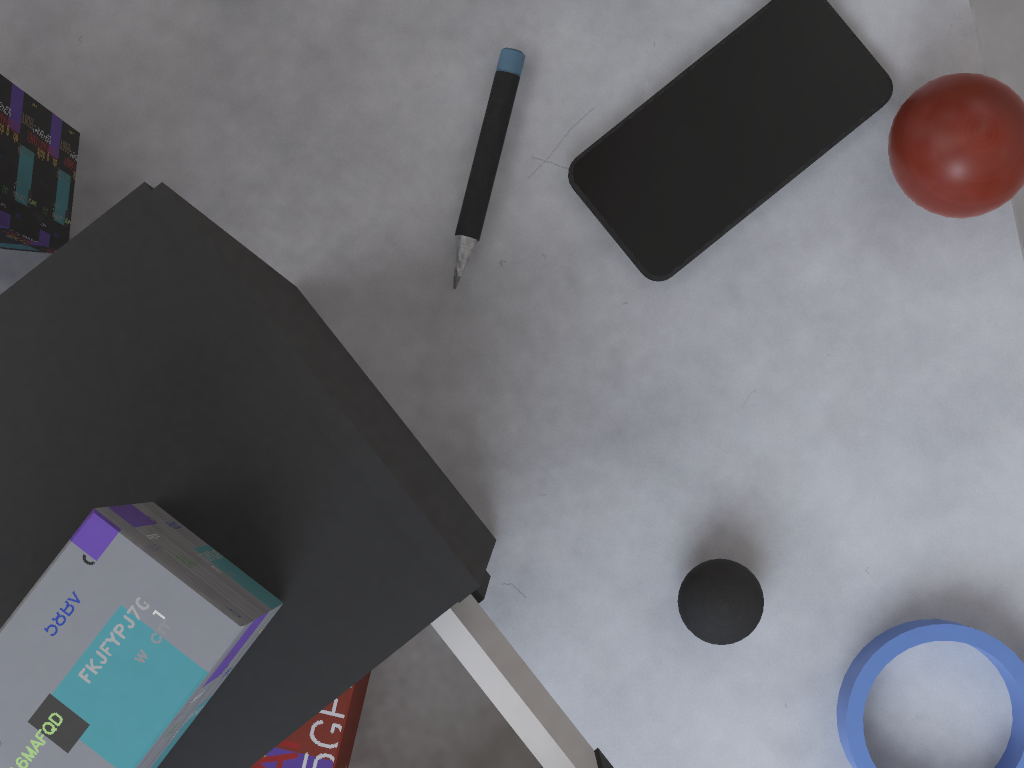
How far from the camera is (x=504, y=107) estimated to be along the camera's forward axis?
2.563 ft

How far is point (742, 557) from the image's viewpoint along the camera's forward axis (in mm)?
782

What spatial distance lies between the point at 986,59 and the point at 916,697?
104.8 cm

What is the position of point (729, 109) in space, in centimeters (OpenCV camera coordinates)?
(10.4, -13.2, 78.4)

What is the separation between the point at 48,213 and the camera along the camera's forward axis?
754mm

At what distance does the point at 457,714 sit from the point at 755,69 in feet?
1.14

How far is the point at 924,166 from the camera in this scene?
2.414 ft

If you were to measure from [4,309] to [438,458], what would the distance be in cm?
32.0

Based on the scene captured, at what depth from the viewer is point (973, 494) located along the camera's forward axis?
78.2cm

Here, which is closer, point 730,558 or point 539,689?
point 539,689

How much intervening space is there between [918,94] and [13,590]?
464mm

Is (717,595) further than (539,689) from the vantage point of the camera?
Yes

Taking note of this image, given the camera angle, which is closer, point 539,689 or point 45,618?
point 45,618

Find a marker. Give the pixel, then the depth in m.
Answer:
[487, 157], 0.780 m

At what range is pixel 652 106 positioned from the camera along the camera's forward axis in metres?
0.78

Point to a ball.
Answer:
(959, 145)

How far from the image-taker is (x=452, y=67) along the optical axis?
794 millimetres

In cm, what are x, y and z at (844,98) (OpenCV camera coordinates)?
(15.9, -13.7, 78.4)

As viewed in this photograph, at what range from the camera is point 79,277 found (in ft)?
1.62
